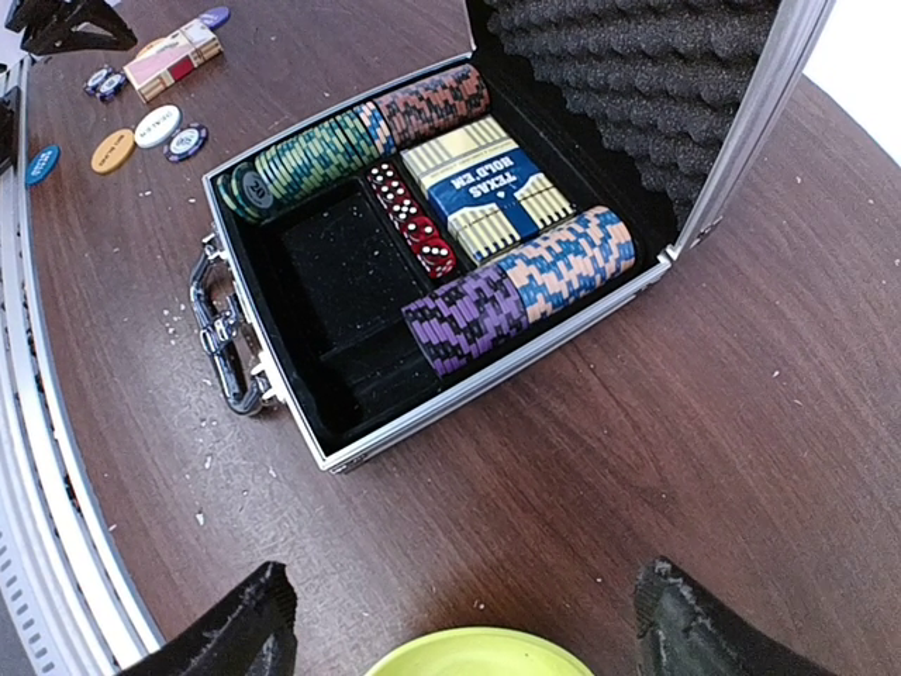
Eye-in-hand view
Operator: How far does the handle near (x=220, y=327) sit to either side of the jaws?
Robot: Looks like 14 cm left.
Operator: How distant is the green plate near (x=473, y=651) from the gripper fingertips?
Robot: It measures 14 cm.
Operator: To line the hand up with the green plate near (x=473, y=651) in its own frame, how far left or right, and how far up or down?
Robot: Shift 1 cm right and 13 cm down.
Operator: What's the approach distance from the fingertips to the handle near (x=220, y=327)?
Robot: 16 cm ahead.
